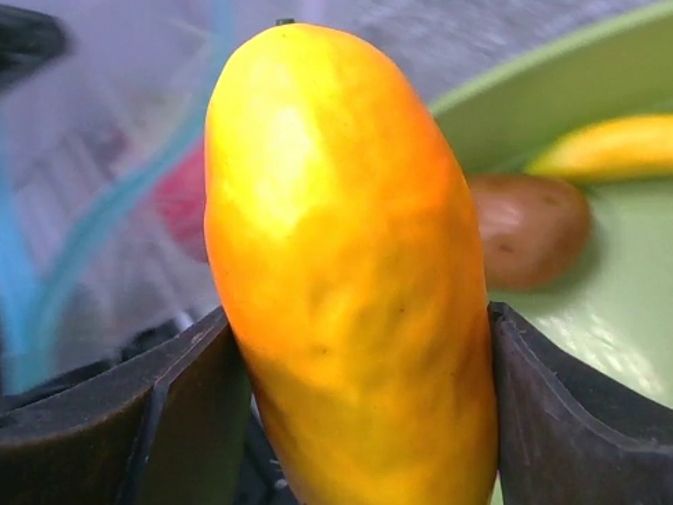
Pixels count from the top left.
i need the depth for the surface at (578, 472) about 0.071 m
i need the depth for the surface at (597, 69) about 0.296 m
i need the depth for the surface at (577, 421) about 0.073 m
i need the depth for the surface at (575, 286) about 0.322 m
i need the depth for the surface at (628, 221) about 0.319 m
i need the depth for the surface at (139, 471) about 0.082 m
